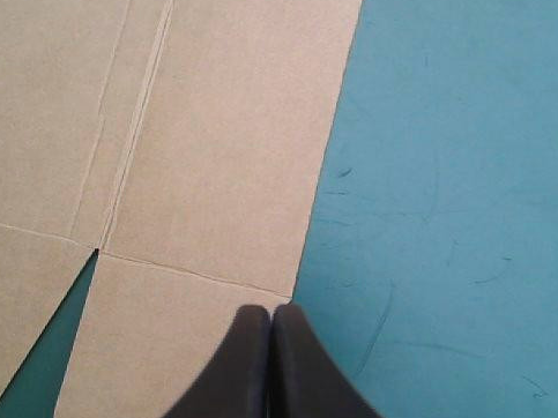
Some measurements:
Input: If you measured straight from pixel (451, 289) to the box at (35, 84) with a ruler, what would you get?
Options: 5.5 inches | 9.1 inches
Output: 9.1 inches
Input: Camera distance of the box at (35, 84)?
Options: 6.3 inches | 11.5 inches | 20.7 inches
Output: 11.5 inches
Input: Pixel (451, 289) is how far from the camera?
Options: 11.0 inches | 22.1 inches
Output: 11.0 inches
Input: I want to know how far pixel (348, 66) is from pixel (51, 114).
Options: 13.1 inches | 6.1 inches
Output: 6.1 inches
